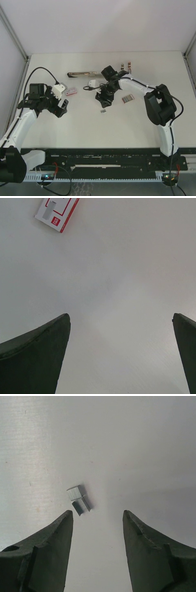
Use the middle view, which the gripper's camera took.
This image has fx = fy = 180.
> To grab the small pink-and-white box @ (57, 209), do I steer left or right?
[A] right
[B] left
[B] left
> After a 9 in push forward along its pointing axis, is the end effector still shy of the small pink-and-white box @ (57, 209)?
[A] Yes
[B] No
[B] No
